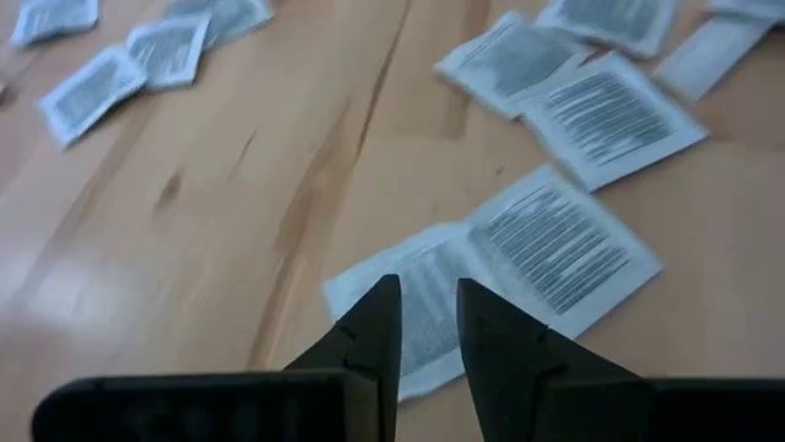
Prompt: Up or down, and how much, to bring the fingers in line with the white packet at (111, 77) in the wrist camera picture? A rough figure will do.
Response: up by 6 centimeters

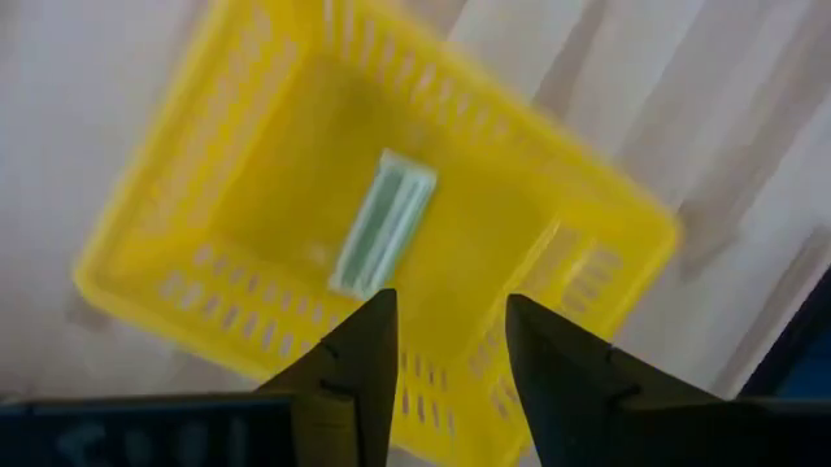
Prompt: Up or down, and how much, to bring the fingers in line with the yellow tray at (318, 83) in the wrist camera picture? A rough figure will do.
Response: up by 6 centimeters

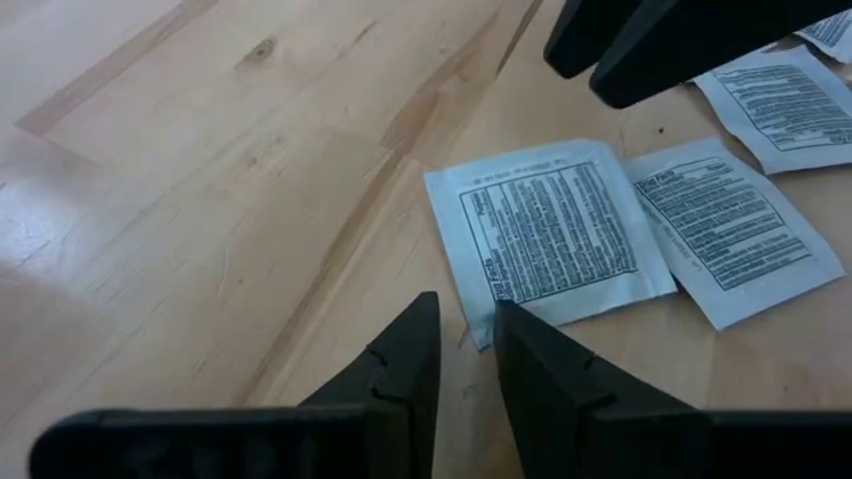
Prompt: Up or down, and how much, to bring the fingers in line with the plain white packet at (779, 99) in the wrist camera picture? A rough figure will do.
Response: up by 5 centimeters

